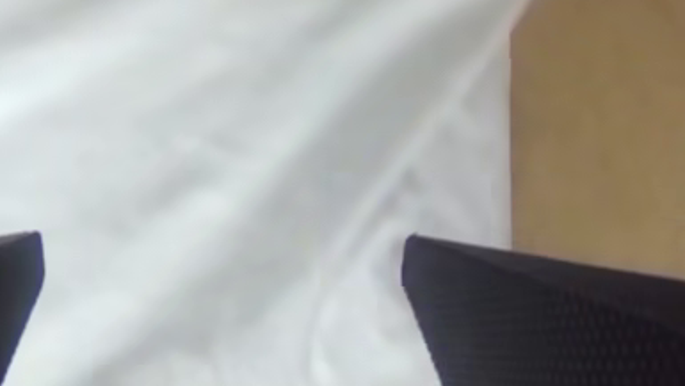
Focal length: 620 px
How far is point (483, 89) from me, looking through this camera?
That's 0.313 m.
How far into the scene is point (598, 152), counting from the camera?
Roughly 0.341 m.
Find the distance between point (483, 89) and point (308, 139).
It comes to 0.102 m.
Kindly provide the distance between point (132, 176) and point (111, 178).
The distance is about 0.009 m.
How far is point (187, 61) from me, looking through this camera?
That's 0.254 m.
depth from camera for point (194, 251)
It's roughly 0.247 m from the lens.
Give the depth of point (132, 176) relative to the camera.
The camera is 0.241 m from point (132, 176).
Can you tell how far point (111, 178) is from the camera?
Looks like 0.237 m.
